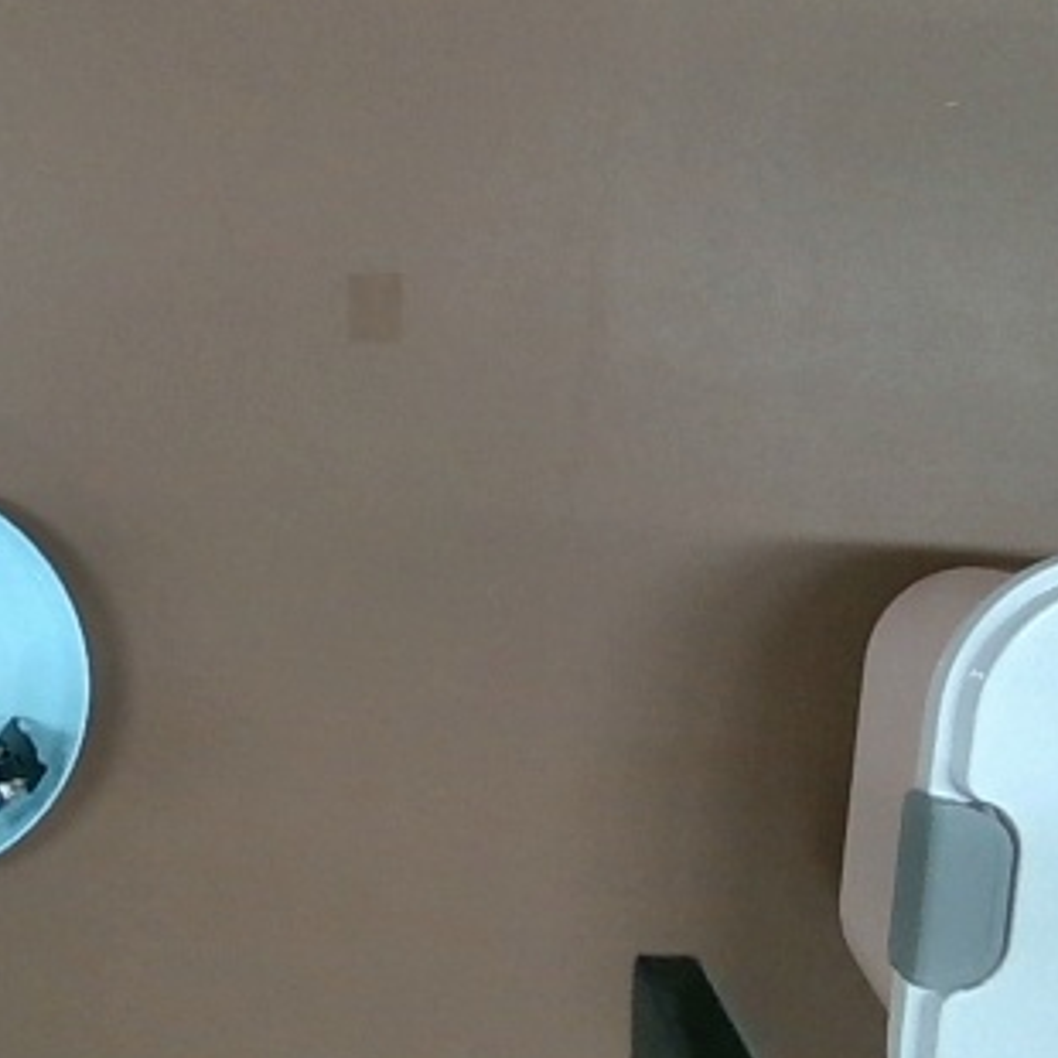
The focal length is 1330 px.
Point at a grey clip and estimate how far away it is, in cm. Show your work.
Location: (957, 889)
Edge pixels: (942, 998), (963, 804)
Size in the image = √((963 − 942)² + (998 − 804)²) = 195 px
Actual size ≈ 6.7 cm
Distance = focal length × actual size / size in the image = 1330 × 6.7 / 195 = 45.7 cm
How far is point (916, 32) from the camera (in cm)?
56.9
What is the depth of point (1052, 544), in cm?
58.5
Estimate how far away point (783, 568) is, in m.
0.589
